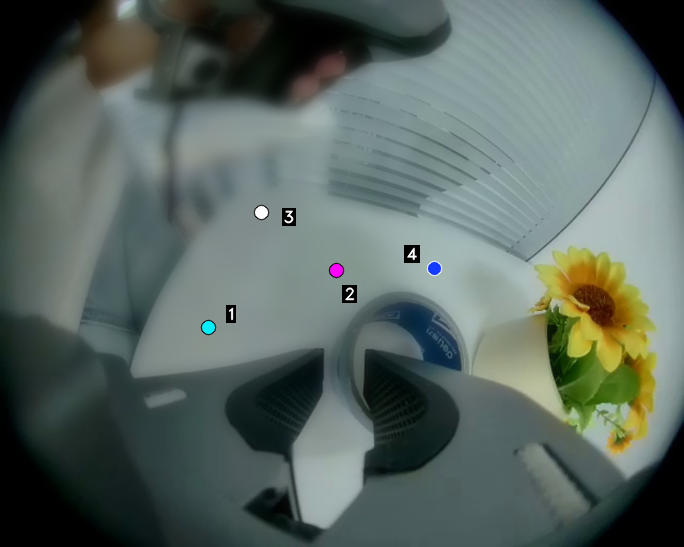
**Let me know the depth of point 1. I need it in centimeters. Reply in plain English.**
The z-distance from the camera to point 1 is 11.4 cm.

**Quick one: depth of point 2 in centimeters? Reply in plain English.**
The camera sees point 2 at a depth of 16.9 cm.

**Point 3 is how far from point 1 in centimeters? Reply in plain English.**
The distance from point 1 to point 3 is 15.1 cm.

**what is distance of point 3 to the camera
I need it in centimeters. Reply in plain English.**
Seen from the camera, point 3 lies at a depth of 19.4 cm.

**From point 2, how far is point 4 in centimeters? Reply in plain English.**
Point 2 and point 4 sit about 13.4 cm from each other.

